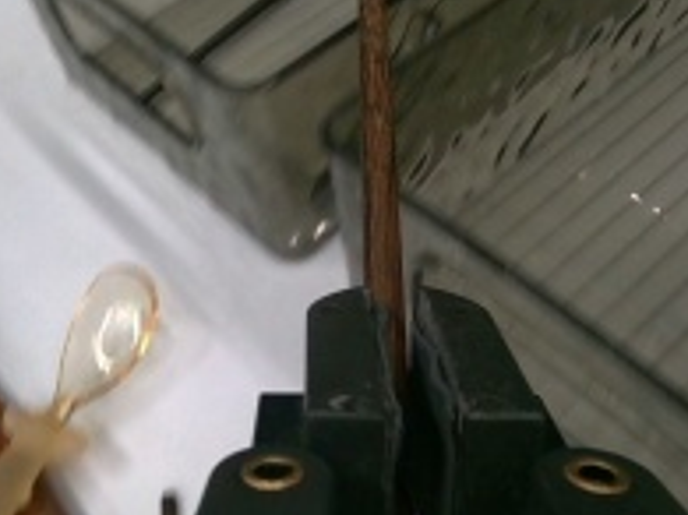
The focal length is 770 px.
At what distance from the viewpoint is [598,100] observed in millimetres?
285

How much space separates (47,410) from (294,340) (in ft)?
0.245

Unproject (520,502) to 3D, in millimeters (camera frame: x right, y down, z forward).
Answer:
(17, 23, 73)

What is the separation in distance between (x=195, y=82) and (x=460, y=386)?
0.492ft

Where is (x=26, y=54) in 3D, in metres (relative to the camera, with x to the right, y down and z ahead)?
(-0.140, -0.089, 0.334)

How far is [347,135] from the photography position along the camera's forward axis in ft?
0.601

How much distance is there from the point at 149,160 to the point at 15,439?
12.2 cm

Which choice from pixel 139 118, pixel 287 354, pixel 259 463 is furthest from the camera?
pixel 139 118

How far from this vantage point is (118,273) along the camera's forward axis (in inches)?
10.15

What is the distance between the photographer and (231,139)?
8.44 inches

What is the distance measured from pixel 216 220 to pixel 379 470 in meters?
0.202

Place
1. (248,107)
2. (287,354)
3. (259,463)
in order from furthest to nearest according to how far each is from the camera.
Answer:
1. (287,354)
2. (248,107)
3. (259,463)

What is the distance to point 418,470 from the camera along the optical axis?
0.084 m

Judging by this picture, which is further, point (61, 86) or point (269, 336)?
point (61, 86)

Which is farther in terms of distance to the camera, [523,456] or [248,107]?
[248,107]

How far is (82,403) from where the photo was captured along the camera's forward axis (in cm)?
21.8

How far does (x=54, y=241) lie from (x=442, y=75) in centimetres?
14.9

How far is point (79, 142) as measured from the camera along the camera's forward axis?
29.8 centimetres

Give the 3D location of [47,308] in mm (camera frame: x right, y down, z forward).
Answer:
(-100, 17, 253)

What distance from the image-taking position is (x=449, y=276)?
6.81 inches

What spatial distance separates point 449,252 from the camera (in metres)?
0.164

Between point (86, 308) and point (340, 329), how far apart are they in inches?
7.14

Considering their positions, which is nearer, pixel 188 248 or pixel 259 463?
pixel 259 463
